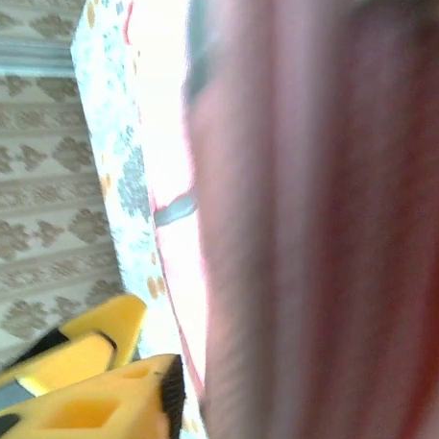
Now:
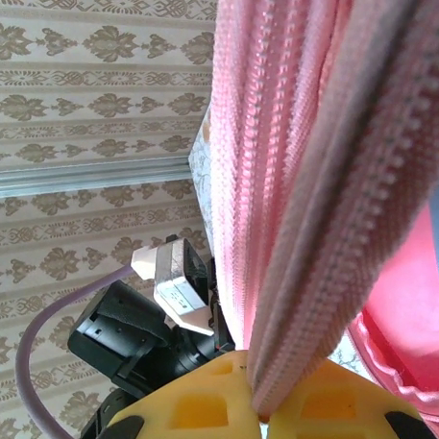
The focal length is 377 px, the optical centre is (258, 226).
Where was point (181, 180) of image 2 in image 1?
[62, 77]
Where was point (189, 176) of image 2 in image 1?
[72, 73]
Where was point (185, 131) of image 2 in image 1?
[66, 11]
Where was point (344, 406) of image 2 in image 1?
on the gripper
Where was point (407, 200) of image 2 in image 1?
on the gripper
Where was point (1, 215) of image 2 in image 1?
out of view
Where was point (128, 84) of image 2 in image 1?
out of view
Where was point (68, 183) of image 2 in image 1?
out of view
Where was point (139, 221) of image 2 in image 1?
[4, 123]
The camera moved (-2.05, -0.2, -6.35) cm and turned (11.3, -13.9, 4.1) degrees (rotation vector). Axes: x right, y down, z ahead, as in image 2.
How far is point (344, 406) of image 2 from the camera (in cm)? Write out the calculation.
Same point in image 1: it moves with the camera, so can't triangulate
Estimated depth ~ 6.9 cm
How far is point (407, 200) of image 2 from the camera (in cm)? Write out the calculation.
Same point in image 1: it moves with the camera, so can't triangulate
Estimated depth ~ 5.4 cm
